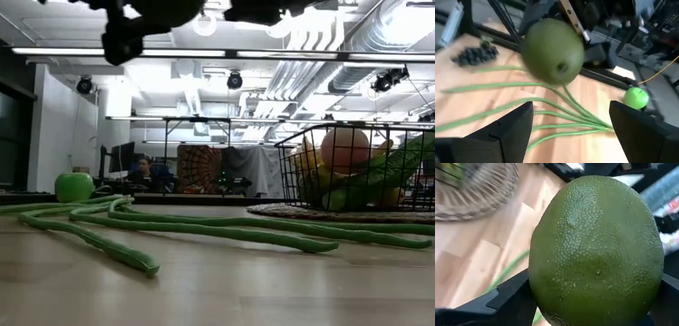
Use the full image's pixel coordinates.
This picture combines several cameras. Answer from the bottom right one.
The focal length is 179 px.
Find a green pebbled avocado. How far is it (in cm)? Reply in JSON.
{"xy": [596, 253], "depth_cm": 7.0}
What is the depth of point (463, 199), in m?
0.338
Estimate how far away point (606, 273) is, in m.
0.071
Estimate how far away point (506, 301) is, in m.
0.064
